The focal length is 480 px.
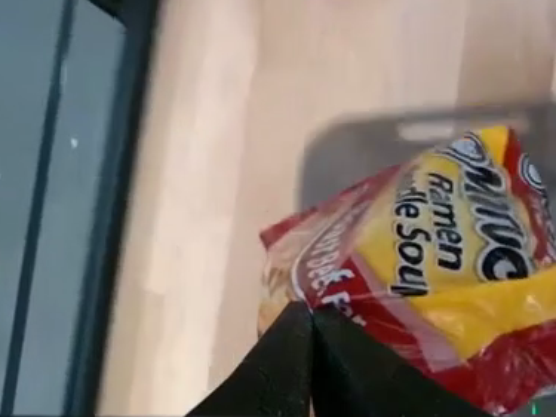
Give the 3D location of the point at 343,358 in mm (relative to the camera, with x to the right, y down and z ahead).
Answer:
(10, 24, 76)

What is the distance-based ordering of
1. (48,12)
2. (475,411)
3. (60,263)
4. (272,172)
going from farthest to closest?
(48,12), (60,263), (272,172), (475,411)

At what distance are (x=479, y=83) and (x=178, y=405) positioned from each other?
11.27 inches

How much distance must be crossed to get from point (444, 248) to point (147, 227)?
0.287m

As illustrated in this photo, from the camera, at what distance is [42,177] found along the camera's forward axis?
5.682 feet

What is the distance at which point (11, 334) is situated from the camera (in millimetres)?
1658

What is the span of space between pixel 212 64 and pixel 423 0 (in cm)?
15.4

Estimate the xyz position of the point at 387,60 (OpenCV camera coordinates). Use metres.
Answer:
(0.068, -0.092, 0.307)

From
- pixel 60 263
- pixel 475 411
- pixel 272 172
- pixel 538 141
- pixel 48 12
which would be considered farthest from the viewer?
pixel 48 12

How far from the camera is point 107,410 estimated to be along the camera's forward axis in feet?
1.182

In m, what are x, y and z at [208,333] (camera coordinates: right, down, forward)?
(-0.049, 0.088, 0.332)

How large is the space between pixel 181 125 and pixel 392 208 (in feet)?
0.901

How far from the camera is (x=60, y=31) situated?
182.3 centimetres

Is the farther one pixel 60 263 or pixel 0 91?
pixel 0 91

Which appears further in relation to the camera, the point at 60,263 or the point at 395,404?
the point at 60,263

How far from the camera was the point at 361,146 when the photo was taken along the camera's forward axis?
30.5 centimetres

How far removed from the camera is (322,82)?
32.5 centimetres

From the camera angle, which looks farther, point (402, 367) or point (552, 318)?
point (552, 318)

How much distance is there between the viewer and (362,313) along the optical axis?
4.28 inches

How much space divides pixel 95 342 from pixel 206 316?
0.101 m

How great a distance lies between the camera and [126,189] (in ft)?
1.257

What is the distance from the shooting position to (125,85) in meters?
0.387

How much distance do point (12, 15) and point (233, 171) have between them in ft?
6.907
